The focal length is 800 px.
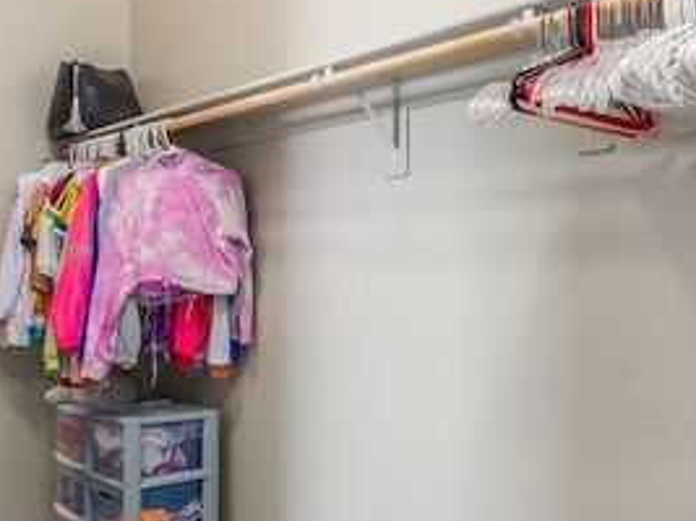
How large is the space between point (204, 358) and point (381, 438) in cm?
68

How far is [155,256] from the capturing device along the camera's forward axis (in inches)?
91.2

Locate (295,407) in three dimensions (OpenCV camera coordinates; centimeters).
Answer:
(-16, 45, 244)

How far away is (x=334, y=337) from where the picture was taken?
7.59 ft

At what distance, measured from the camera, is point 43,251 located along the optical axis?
263 cm

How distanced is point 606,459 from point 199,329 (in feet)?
4.37

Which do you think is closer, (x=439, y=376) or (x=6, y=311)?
(x=439, y=376)

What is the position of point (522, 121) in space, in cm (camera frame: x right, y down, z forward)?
(40, -32, 185)

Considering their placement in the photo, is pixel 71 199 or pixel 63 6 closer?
pixel 71 199

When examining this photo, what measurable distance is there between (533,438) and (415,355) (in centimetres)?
40

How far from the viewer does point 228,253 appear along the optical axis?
2473 millimetres

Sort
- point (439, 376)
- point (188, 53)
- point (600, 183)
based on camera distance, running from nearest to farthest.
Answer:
point (600, 183) < point (439, 376) < point (188, 53)

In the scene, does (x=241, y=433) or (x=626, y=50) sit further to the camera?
(x=241, y=433)

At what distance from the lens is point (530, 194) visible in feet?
6.01

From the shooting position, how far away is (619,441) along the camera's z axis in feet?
5.46

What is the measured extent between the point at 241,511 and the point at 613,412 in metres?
1.41

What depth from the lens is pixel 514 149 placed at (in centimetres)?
186

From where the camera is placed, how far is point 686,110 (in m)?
1.39

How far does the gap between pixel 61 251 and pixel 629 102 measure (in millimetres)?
1932

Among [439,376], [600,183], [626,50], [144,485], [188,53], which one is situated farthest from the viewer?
[188,53]

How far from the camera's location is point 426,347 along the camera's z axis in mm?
2053

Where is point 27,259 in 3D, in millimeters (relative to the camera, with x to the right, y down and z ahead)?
(-1114, -3, 2763)

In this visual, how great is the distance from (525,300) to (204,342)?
1122 mm
